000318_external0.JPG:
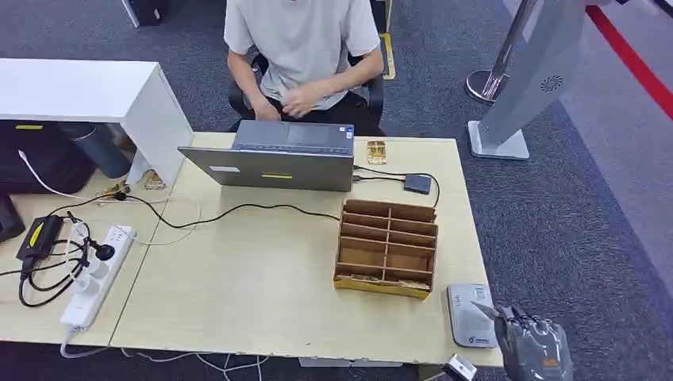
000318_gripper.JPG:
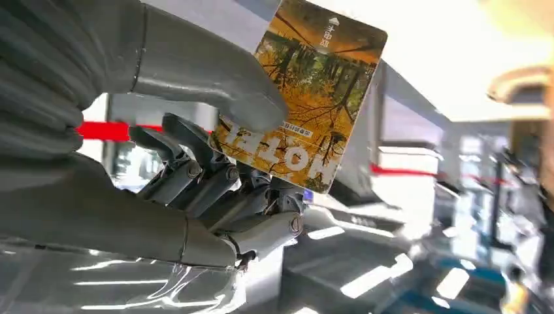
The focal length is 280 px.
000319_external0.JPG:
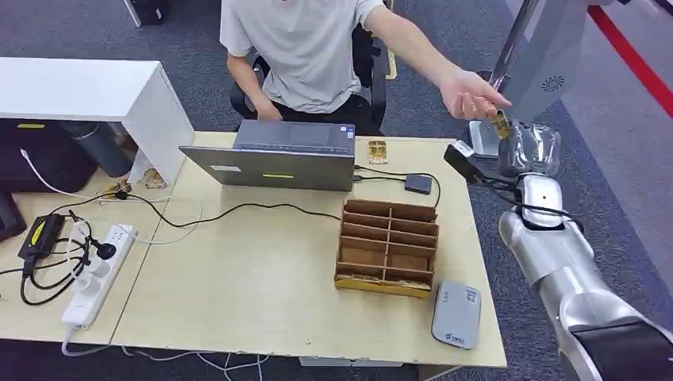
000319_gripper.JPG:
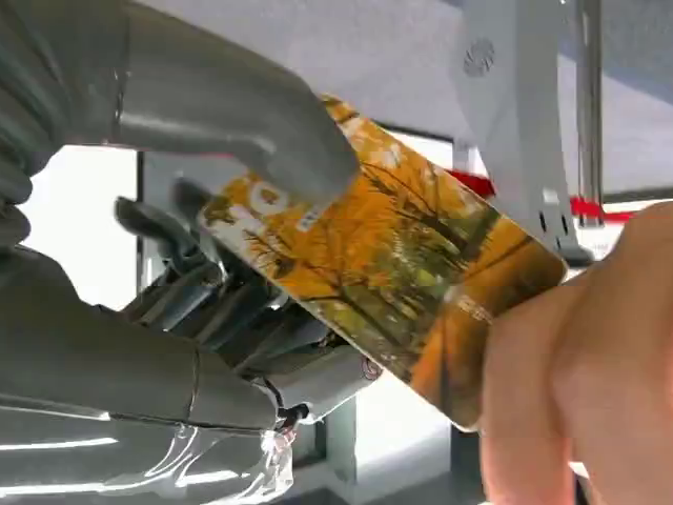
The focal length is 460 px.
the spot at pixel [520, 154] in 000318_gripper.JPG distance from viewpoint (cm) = 154
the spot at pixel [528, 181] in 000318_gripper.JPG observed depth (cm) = 148
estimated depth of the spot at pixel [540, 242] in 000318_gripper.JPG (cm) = 143
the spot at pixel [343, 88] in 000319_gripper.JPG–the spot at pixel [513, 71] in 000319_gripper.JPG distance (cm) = 180
